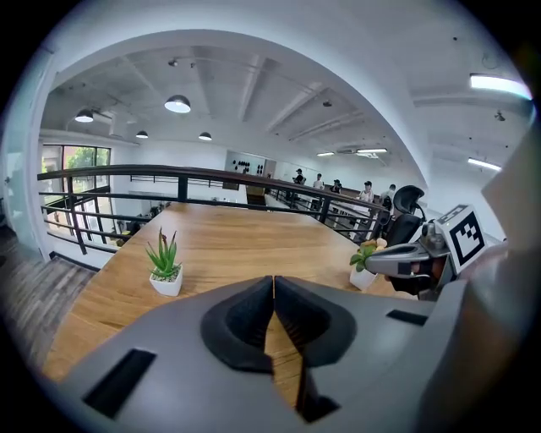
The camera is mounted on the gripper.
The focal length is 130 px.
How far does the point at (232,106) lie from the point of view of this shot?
3.58 meters
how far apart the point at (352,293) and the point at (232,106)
5.41 meters
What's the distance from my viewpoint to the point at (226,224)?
0.55 meters
